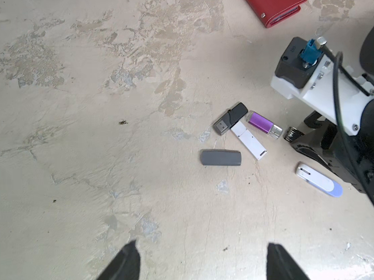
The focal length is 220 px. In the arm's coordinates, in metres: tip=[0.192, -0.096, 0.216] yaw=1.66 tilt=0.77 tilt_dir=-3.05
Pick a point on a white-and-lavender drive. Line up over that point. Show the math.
White-and-lavender drive: at (319, 179)
Going straight down, the gripper lands at: (208, 220)
Offset right in the picture: about 0.146 m
Offset up in the picture: about 0.047 m
Picture right, in the arm's axes = (cos(yaw), sin(yaw)) = (cos(1.66), sin(1.66)) = (-0.089, 0.996)
Picture up, in the arm's axes = (-sin(yaw), cos(yaw)) = (-0.996, -0.089)
Move = offset right * picture right + offset up * picture up = 0.146 * (-0.089, 0.996) + 0.047 * (-0.996, -0.089) = (-0.060, 0.141) m
Target = tip + move = (0.192, -0.096) + (-0.060, 0.141) = (0.132, 0.045) m
Length of the move = sqrt((-0.060)^2 + 0.141^2) = 0.153 m
Lined up already (within 0.02 m)? 0.153 >= 0.02, so no
